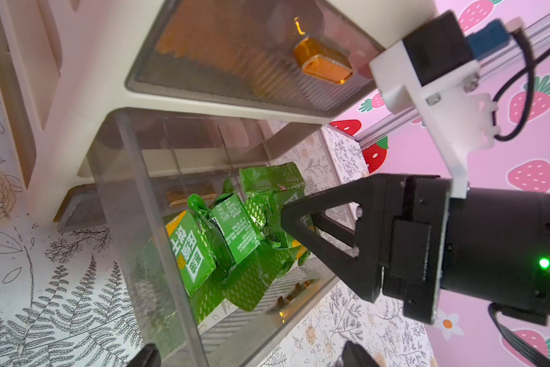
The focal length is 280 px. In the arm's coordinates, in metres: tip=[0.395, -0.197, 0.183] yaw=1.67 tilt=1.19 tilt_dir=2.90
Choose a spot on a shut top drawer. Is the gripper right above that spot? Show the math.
Shut top drawer: pixel (234, 32)
Spot straight below the gripper: (194, 362)
Error right in the picture ≈ -0.040 m (measured parallel to the ground, though from here the point appears right of the landing spot)
Error up in the picture ≈ 0.094 m
Picture right, in the arm's axes = (cos(yaw), sin(yaw)) = (cos(1.67), sin(1.67)) = (-0.099, 0.995)
Picture up, in the arm's axes = (-sin(yaw), cos(yaw)) = (-0.995, -0.099)
Move = error right × picture right + error up × picture up = -0.040 × (-0.099, 0.995) + 0.094 × (-0.995, -0.099) = (-0.090, -0.049) m
Goal = tip + move = (0.395, -0.197) + (-0.090, -0.049) = (0.305, -0.246) m
Distance to move = √((-0.090)² + (-0.049)²) = 0.102 m
Lined up (within 0.02 m)? 0.102 ≥ 0.02, so no
